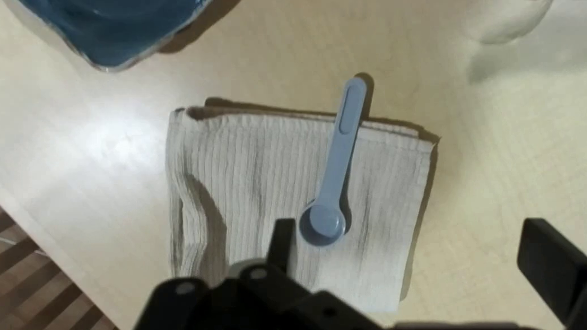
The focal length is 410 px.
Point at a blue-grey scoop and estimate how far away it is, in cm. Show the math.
Pixel: (339, 157)
Opposite edges: (319, 246), (344, 88)
Apparent size = √((344 - 319)² + (246 - 88)²) = 160 px
Real size ≈ 13.8 cm
Depth = focal length × real size / apparent size = 410 × 13.8 / 160 = 35.4 cm
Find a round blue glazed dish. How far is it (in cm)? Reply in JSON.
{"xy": [116, 21], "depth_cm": 31.5}
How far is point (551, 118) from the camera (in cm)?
35.9
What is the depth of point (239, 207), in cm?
36.5
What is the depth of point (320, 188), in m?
0.35
